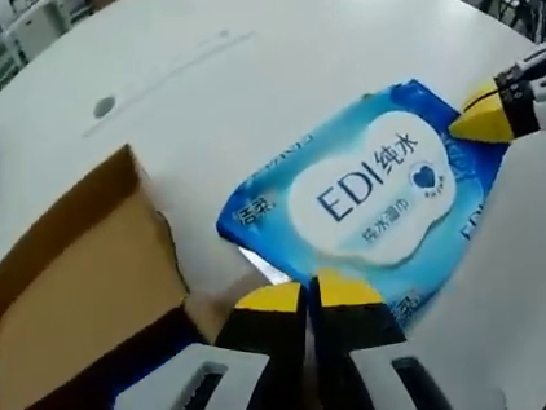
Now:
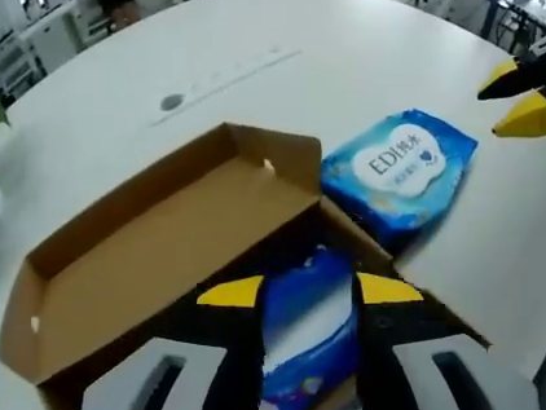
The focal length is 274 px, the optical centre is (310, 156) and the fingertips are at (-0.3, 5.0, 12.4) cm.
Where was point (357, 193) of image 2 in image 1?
[286, 256]
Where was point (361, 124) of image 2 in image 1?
[322, 114]
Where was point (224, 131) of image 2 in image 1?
[126, 156]
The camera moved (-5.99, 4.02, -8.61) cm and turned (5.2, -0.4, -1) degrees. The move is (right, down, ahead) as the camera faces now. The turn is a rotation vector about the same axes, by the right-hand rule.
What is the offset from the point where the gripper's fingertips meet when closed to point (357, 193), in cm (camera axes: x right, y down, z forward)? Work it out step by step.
Same point in image 1: (286, 256)
Lens distortion: small
Corrected for the turn = (286, 256) rotated by (-5.2, 0.4, 1) degrees = (285, 285)
Shift in y = 285 - 193 = 92 px
Pixels from centre = 285 - 156 = 129 px
Depth = (focal length * move down - pixels from centre * move ahead) / shift = (274 * 4.02 - 129 * (-8.61)) / 92 = (1101.48 - (-1110.69)) / 92 = 2212.17 / 92 = 24.0 cm
Right of the camera = (x - centre x) * depth / focal length = (357 - 310) * 24.0 / 274 = 4.1 cm
Down from the camera = (y - centre y) * depth / focal length = (193 - 156) * 24.0 / 274 = 3.2 cm
From the fingertips = (right, down, depth) - fingertips = (4.1, 3.2, 24.0) - (-0.3, 5.0, 12.4) = (4.4, -1.8, 11.6) cm
If I closed now, would that point be between the fingertips? no
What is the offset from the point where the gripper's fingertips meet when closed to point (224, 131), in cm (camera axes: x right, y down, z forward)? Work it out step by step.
Same point in image 1: (126, 156)
Lens distortion: too large to triangulate
Depth ~ 28.4 cm
Right of the camera ~ -9.3 cm
Down from the camera ~ -2.7 cm
From the fingertips = (right, down, depth) - fingertips = (-9.3, -2.7, 28.4) - (-0.3, 5.0, 12.4) = (-9.0, -7.7, 16.0) cm
If I closed now, would that point be between the fingertips? no
